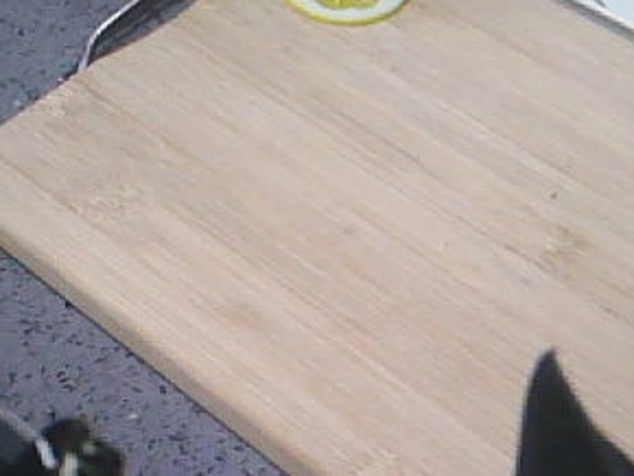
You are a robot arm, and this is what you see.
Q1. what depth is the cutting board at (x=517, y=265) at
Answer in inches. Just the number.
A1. 14.6

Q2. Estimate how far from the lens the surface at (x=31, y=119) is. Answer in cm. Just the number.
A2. 39.2

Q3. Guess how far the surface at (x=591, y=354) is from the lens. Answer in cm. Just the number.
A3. 35.3

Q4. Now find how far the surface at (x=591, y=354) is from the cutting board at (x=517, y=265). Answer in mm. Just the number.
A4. 40

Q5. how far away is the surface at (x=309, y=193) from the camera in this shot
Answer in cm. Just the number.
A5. 38.3

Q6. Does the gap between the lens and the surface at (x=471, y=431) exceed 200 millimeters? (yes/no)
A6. Yes.

